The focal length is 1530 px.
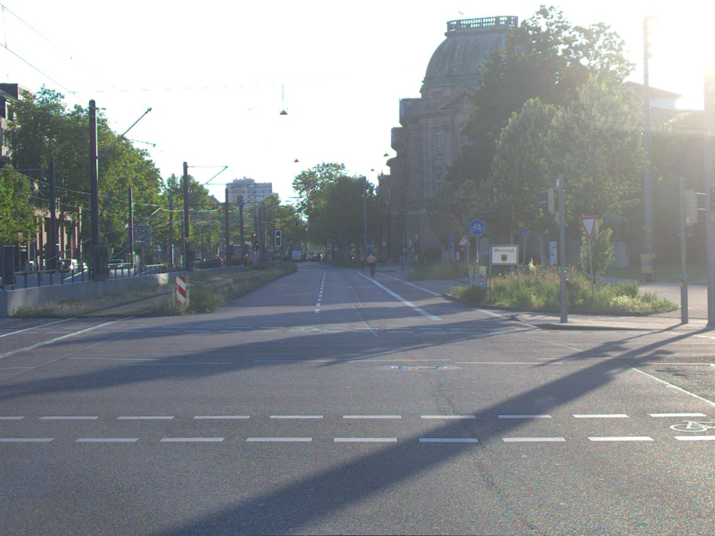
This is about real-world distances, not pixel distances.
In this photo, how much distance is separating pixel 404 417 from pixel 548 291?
37.2 metres

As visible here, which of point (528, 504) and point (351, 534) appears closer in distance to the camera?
point (351, 534)

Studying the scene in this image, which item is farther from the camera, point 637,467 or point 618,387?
point 618,387

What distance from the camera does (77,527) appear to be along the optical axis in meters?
8.66

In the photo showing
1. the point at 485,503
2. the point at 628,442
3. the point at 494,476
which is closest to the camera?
the point at 485,503

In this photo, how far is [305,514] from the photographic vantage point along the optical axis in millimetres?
9118

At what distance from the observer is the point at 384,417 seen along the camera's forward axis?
572 inches

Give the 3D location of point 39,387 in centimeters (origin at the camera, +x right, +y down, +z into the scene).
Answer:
(-371, 138, 1789)

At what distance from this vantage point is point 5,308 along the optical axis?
129 feet

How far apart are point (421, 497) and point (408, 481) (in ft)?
2.16

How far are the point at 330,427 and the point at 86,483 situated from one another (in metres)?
3.86

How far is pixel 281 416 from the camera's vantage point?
48.1ft

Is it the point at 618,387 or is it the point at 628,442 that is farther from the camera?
the point at 618,387

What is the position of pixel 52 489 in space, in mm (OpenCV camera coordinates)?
(-2006, 1450, 10092)

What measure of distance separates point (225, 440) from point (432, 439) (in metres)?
1.72

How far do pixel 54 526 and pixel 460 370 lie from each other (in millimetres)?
12068

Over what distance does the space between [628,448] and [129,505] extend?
14.8 ft

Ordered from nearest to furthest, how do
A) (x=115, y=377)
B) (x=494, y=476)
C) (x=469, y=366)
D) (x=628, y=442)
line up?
(x=494, y=476) < (x=628, y=442) < (x=115, y=377) < (x=469, y=366)

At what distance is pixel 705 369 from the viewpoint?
20134 mm

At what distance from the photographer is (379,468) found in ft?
36.3

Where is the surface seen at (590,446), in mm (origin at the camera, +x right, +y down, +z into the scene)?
(1868, 1420, 12258)

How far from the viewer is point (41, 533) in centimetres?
839

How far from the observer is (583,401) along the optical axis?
16.0m
